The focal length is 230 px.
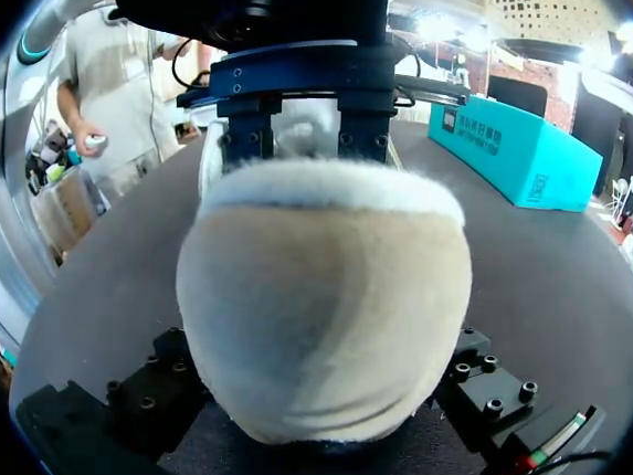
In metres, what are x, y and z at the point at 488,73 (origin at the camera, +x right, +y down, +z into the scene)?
(3.900, -3.726, 3.167)

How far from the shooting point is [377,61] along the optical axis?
0.066 meters

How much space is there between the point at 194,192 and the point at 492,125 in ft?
1.565

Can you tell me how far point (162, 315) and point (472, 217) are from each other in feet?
1.054

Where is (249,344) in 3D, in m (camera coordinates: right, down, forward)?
(-0.014, 0.022, 0.043)

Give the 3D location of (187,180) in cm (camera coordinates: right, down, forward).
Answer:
(-21.0, -9.1, 32.8)

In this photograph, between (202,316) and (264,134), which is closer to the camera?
(202,316)

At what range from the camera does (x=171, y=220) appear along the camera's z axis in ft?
0.778

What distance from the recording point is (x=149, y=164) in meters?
0.645

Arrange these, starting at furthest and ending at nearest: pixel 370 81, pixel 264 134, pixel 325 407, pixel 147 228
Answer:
1. pixel 147 228
2. pixel 264 134
3. pixel 370 81
4. pixel 325 407

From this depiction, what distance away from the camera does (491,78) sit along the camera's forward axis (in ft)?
10.571

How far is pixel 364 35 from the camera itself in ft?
0.203

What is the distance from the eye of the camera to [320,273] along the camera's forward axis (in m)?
0.044

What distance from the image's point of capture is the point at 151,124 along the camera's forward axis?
2.021ft

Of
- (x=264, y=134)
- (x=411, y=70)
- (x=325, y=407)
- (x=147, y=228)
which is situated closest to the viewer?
(x=325, y=407)

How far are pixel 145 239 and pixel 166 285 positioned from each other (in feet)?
0.302

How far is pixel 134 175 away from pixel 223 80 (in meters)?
0.776

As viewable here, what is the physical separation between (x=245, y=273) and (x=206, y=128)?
1838 mm

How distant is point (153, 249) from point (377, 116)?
233 mm

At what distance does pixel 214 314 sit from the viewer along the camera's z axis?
0.044 m

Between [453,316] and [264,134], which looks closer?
[453,316]

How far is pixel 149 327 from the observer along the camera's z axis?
0.129 m

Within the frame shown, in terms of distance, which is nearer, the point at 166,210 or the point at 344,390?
the point at 344,390
